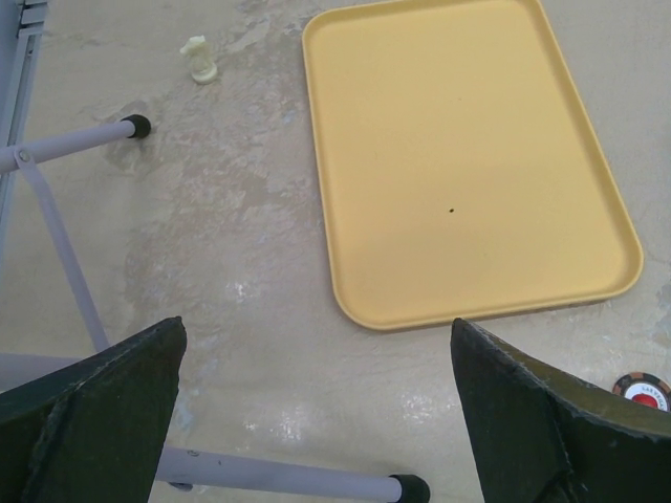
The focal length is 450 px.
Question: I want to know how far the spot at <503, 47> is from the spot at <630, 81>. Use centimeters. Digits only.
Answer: 11.2

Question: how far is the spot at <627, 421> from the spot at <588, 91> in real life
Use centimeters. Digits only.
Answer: 39.6

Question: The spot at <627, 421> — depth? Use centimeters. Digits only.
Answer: 6.7

